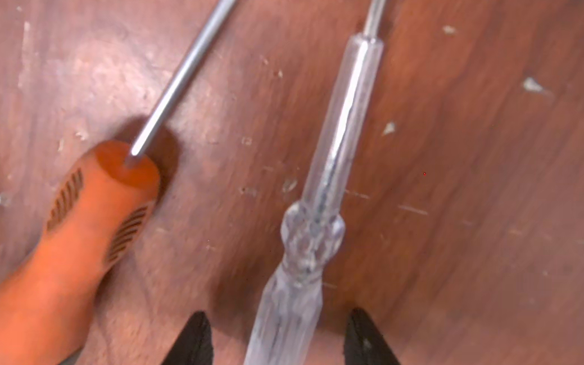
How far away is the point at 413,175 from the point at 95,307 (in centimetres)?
8.8

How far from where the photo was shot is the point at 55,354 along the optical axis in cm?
9.0

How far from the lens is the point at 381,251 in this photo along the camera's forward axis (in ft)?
0.304

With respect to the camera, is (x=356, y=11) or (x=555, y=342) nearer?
(x=356, y=11)

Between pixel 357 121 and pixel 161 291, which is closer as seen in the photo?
pixel 357 121

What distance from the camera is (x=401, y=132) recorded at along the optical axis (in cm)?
7.8

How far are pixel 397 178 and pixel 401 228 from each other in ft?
0.041

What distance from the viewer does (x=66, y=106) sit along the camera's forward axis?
0.258 feet

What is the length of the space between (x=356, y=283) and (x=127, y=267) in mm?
57

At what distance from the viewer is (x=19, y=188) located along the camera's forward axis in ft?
0.291

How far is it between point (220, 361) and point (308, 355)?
2.4cm

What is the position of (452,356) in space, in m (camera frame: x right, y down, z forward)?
(0.041, 0.041, 0.107)

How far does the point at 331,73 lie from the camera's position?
0.238ft

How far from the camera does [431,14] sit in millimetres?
67

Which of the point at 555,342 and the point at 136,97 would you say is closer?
the point at 136,97

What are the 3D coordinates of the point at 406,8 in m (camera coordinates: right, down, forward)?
(0.021, -0.030, 0.066)

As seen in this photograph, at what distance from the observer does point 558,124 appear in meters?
0.076

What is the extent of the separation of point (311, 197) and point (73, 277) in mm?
53

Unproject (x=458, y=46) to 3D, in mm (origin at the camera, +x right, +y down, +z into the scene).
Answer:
(31, -24, 69)

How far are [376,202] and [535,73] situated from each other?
0.039 metres

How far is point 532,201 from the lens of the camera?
0.278ft
